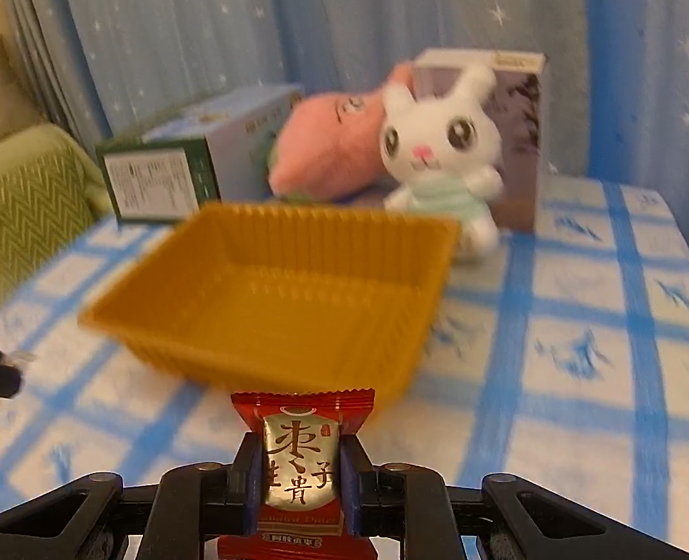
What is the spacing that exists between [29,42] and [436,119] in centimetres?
148.5

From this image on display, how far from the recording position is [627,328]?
36.6 centimetres

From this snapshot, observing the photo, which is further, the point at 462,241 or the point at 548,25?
the point at 548,25

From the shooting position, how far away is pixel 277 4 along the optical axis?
787 mm

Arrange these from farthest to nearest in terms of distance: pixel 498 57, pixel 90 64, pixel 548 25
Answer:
pixel 90 64
pixel 548 25
pixel 498 57

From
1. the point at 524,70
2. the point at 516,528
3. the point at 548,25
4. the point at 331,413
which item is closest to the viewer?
the point at 516,528

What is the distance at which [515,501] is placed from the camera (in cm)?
7.7

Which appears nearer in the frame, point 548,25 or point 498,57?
point 498,57

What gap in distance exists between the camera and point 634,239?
479 mm

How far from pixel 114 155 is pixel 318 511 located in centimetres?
60.3

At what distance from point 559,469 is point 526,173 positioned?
307mm

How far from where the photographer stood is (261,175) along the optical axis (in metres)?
0.642

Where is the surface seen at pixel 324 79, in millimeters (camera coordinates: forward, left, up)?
(832, 31, 368)

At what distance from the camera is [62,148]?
1265mm

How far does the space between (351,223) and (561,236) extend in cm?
23.8

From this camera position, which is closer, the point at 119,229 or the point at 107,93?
the point at 119,229

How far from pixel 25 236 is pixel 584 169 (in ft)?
4.188

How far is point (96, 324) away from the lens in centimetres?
34.4

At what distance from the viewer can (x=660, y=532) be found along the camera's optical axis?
22.0 centimetres

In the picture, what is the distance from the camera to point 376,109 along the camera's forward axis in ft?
1.748

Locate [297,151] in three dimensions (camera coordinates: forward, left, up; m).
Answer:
(0.547, 0.052, 0.151)

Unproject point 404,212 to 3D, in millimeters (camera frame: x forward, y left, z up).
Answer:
(472, -60, 66)

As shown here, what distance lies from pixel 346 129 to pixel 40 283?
1.449 ft
